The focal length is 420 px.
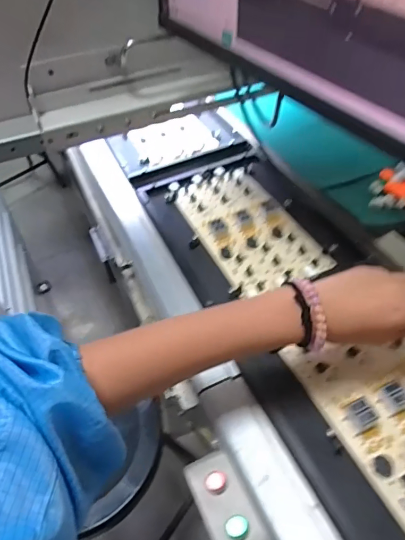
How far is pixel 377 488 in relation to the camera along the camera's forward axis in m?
0.363

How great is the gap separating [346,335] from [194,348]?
0.140 metres

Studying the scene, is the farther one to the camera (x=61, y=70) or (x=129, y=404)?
(x=61, y=70)

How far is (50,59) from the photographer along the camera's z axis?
556 millimetres

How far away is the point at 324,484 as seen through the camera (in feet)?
1.204

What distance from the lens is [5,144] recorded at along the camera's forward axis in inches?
21.68

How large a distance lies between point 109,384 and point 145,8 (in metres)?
0.517

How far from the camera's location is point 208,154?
74.7cm

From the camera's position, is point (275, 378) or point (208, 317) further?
point (275, 378)

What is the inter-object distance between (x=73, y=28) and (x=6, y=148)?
178mm

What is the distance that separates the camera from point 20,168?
198.2 cm

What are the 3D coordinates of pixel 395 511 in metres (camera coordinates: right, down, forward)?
(0.163, 0.203, 0.352)

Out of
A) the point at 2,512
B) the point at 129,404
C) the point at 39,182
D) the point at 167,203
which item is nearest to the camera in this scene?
the point at 2,512

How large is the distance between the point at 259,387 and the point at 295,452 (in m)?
0.072

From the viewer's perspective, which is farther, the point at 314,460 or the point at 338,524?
the point at 314,460

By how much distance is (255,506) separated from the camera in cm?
35.3

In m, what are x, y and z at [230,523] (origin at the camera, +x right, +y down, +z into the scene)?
(0.023, 0.209, 0.344)

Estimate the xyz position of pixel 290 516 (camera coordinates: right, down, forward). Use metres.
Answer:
(0.073, 0.204, 0.347)

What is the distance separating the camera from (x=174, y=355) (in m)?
0.339

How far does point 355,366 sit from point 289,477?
13.9 centimetres

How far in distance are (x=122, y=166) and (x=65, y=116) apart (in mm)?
160

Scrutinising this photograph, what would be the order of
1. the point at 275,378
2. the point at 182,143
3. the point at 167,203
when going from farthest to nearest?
the point at 182,143 → the point at 167,203 → the point at 275,378

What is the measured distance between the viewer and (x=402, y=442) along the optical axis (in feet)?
1.264
